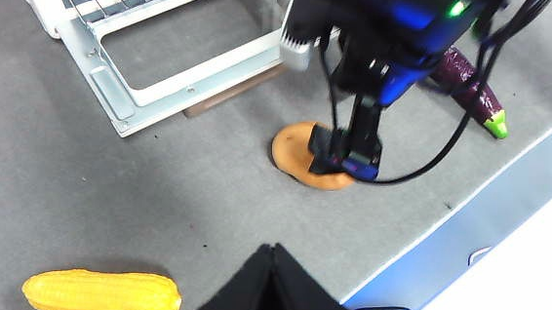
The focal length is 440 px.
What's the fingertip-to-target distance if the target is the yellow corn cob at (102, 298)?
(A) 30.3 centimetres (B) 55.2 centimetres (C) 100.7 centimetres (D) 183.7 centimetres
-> (A)
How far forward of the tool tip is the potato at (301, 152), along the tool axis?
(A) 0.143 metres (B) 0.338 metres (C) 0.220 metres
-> (B)
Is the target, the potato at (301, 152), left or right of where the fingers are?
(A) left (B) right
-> (B)
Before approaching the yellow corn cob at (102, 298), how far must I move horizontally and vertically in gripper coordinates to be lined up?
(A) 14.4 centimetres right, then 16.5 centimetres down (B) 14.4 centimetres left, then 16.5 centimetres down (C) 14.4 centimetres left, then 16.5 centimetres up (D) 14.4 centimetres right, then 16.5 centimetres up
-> (B)
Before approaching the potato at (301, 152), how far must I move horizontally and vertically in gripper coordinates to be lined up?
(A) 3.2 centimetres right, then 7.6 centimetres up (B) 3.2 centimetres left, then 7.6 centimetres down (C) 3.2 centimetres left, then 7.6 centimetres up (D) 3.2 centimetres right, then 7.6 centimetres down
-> (D)
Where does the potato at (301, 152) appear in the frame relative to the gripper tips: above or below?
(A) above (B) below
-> (A)
